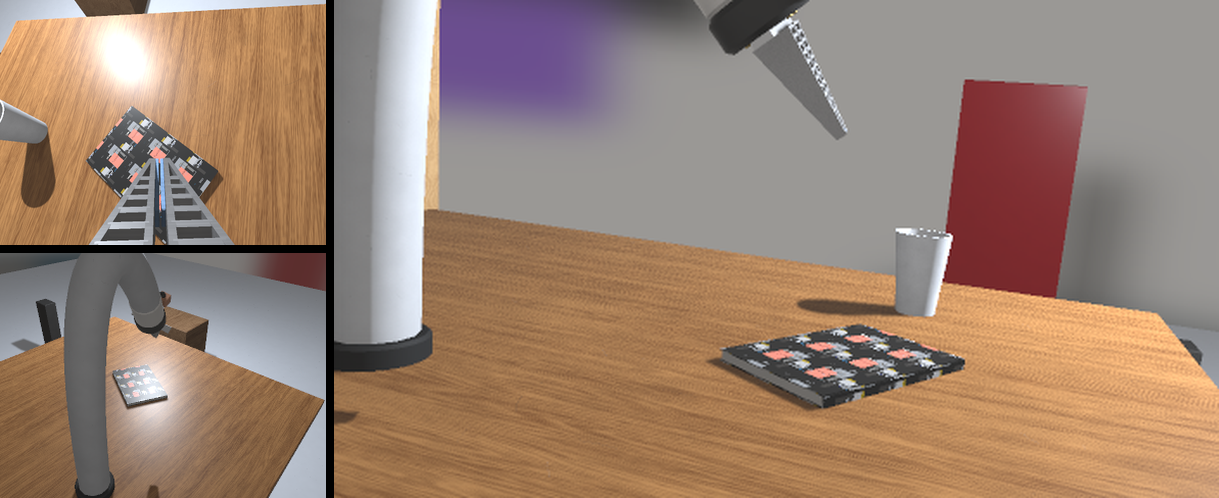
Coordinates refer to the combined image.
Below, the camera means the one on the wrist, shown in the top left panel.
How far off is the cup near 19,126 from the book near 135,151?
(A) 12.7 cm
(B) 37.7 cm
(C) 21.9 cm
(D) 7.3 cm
(C) 21.9 cm

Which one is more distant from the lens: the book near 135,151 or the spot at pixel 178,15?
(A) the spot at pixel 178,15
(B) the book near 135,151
(A) the spot at pixel 178,15

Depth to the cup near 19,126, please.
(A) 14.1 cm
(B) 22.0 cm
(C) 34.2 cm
(C) 34.2 cm

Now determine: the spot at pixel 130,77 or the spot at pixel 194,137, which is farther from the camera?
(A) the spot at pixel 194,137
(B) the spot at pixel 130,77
(B) the spot at pixel 130,77

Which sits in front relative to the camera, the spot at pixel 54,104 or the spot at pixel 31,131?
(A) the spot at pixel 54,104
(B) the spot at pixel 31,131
(B) the spot at pixel 31,131

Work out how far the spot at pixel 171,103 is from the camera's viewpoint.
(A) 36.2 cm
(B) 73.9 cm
(A) 36.2 cm

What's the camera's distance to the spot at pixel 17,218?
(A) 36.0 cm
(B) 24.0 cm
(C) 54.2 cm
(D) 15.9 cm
(A) 36.0 cm

